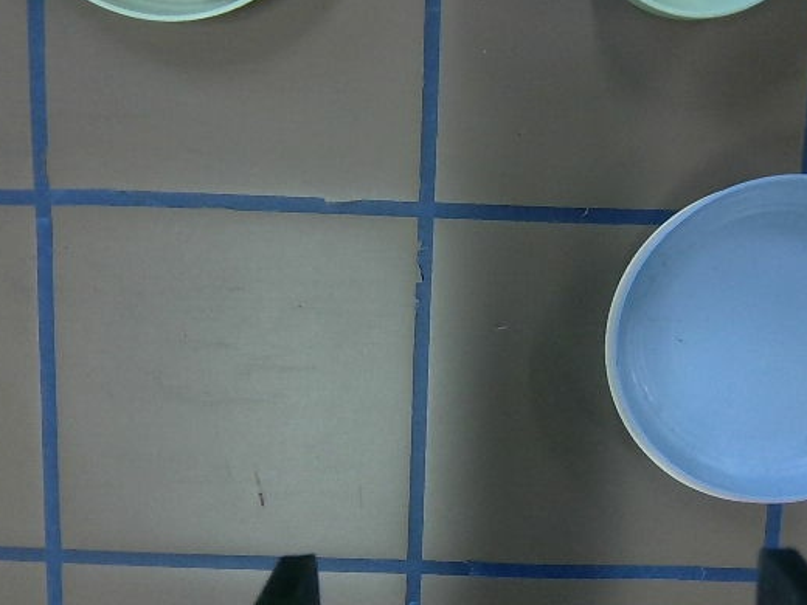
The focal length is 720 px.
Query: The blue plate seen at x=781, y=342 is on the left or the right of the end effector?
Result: right
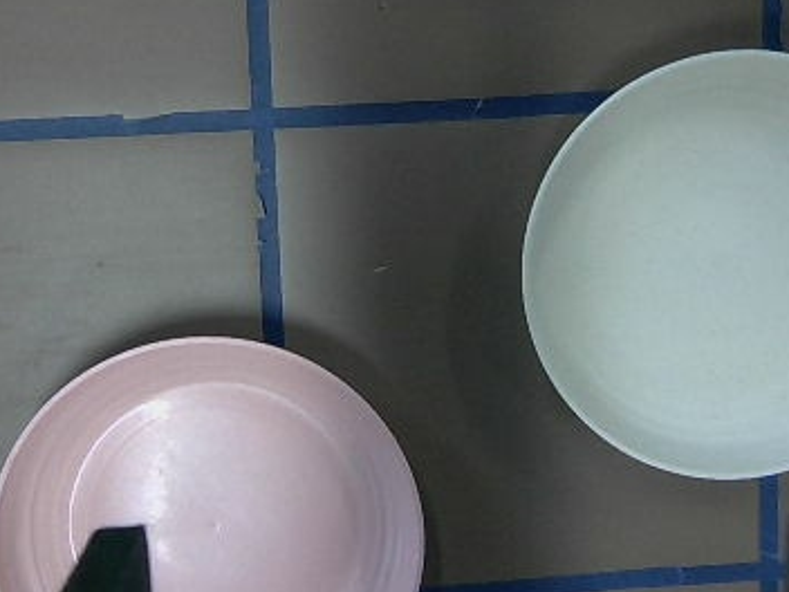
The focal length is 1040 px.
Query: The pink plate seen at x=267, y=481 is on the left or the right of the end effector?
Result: left
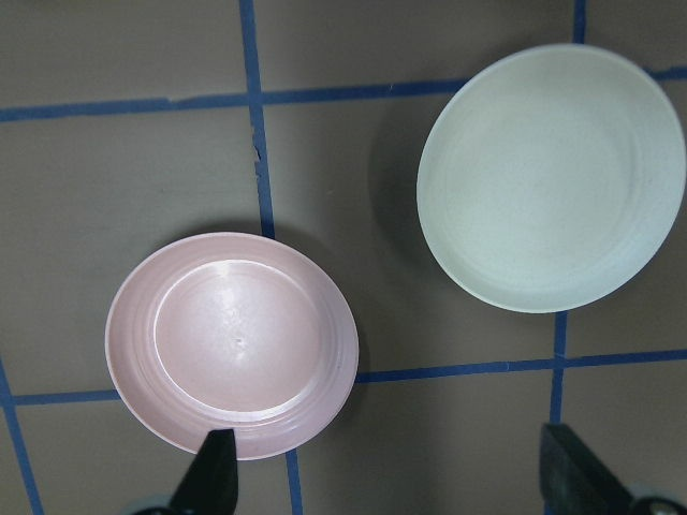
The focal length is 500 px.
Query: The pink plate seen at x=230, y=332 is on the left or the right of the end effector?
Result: left
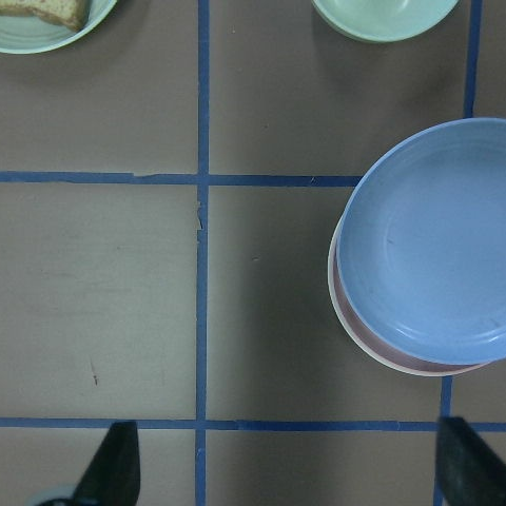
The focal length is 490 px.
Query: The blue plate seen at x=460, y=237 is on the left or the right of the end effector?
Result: right
